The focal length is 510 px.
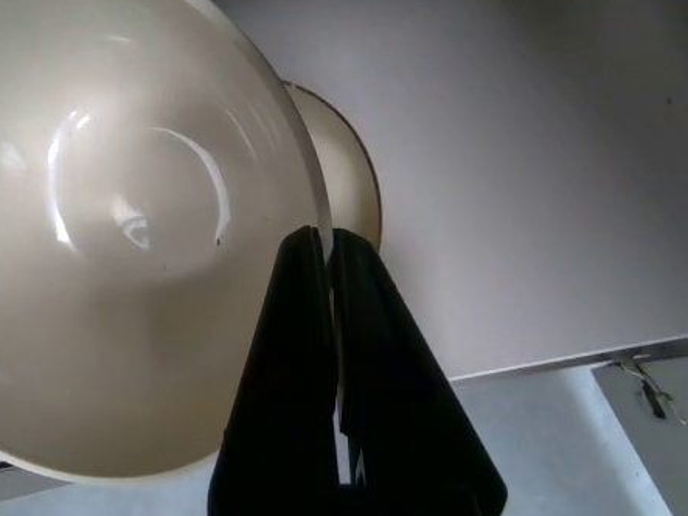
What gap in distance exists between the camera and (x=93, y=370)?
180 mm

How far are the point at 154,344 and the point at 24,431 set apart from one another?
0.052m

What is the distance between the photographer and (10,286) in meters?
0.178

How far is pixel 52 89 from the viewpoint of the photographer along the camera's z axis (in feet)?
0.542

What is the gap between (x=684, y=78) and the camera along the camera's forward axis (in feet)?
0.725

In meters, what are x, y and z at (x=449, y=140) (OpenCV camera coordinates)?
(0.047, -0.053, 0.237)

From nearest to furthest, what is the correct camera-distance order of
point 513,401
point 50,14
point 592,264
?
1. point 50,14
2. point 592,264
3. point 513,401

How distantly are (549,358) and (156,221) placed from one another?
0.165 m

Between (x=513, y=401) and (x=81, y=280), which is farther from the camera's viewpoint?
(x=513, y=401)

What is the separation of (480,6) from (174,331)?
0.203 meters

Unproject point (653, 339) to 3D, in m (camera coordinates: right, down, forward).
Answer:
(0.118, 0.032, 0.210)

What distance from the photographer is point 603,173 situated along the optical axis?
0.223 metres

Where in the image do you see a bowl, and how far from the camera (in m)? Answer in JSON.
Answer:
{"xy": [27, 213], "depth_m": 0.181}

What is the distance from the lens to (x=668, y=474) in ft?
1.343

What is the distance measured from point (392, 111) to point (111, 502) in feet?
2.256

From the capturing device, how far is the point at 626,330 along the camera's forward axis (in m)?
0.212

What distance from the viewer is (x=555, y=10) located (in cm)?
23.9
